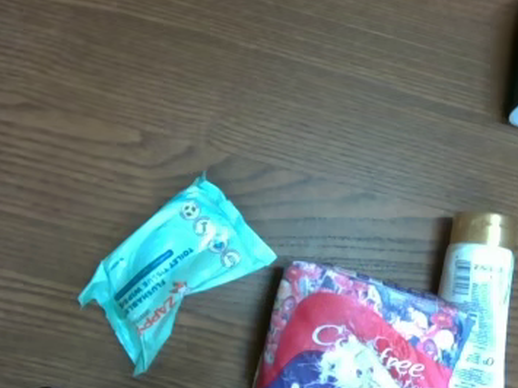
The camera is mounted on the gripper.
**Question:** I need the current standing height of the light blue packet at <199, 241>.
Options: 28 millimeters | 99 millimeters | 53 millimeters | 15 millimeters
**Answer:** 28 millimeters

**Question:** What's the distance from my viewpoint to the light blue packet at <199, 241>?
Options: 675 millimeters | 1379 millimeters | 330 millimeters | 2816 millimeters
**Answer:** 330 millimeters

